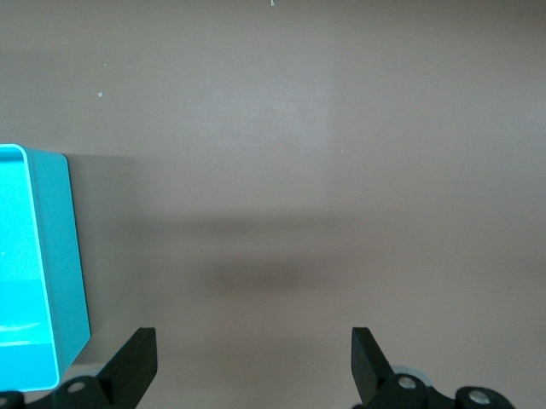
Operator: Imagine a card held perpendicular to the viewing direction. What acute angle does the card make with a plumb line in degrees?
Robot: 79
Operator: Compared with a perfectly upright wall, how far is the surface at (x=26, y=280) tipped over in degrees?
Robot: 89
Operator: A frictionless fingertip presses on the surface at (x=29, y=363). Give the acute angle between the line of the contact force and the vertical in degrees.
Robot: 82
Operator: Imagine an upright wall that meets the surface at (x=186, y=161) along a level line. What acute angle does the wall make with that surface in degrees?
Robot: 90
